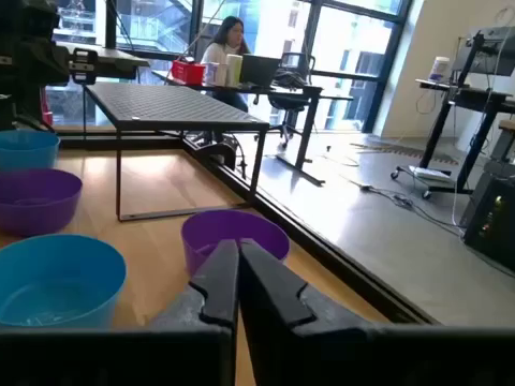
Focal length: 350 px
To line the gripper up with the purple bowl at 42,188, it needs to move 238 millimeters left.
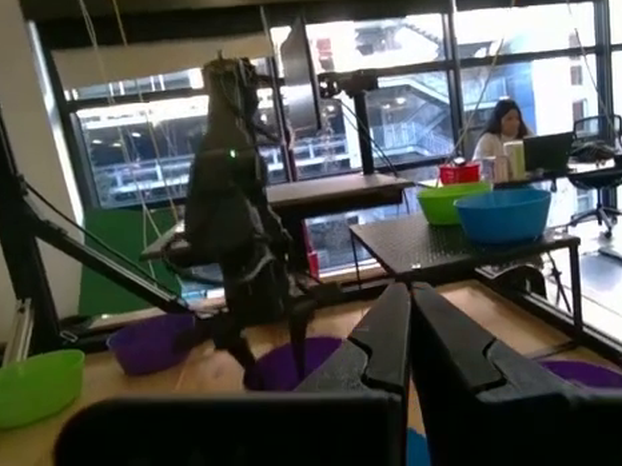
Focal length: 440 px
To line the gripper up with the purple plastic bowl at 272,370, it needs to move 120 millimeters left.
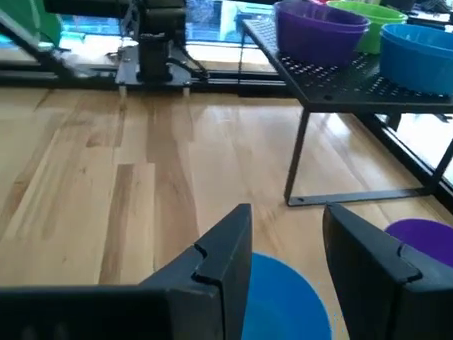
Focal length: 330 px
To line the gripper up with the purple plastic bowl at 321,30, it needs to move 58 millimeters right.
